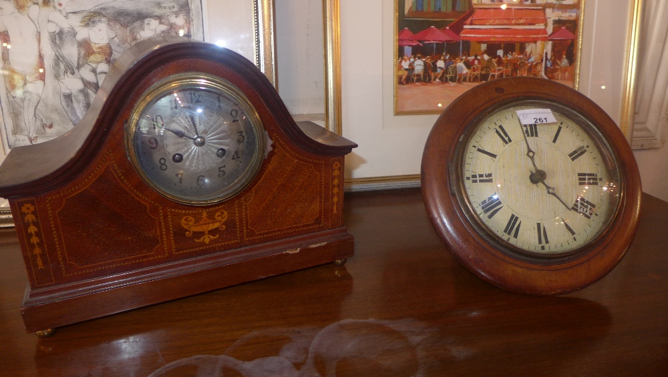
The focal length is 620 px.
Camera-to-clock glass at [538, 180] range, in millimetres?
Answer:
About 609 millimetres.
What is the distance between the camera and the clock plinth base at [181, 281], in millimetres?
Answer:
About 596 millimetres.
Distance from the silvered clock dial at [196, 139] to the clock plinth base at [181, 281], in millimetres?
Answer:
About 139 millimetres.
